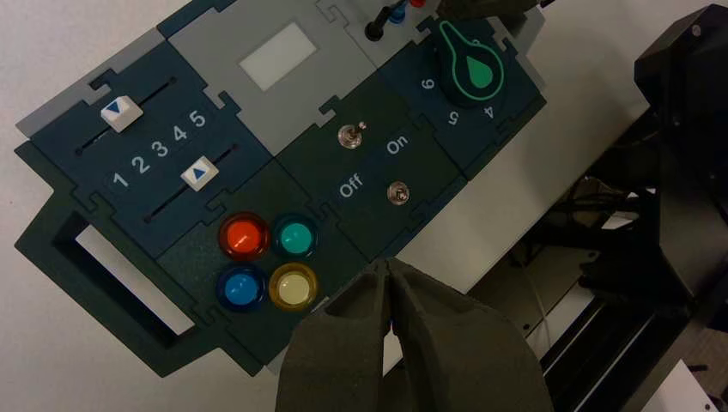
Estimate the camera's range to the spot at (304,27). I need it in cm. 26
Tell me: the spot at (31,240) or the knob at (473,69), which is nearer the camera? spot at (31,240)
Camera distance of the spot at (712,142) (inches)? 12
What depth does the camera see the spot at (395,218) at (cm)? 27
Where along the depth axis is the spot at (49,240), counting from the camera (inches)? 9
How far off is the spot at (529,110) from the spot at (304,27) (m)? 0.19
